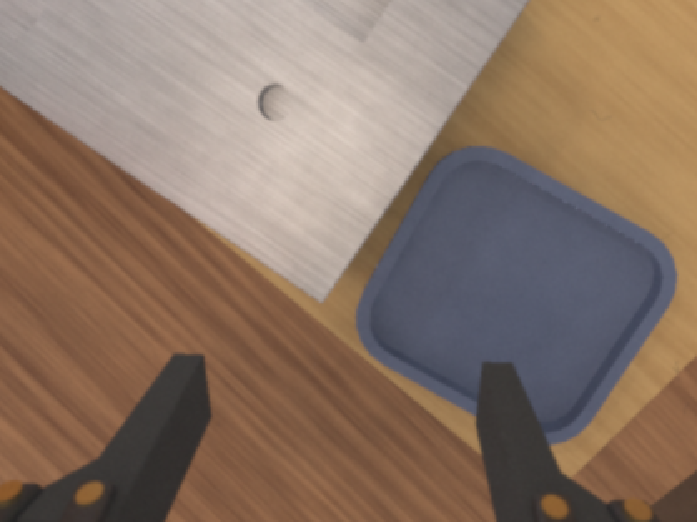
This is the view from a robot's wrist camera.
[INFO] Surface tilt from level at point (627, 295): 0 deg
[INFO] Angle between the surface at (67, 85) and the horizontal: 0 deg
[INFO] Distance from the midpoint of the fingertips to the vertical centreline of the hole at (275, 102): 8.5 cm
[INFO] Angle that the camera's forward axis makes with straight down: 15 deg
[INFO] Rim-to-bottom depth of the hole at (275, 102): 0.6 cm
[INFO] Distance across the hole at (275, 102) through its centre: 1.2 cm
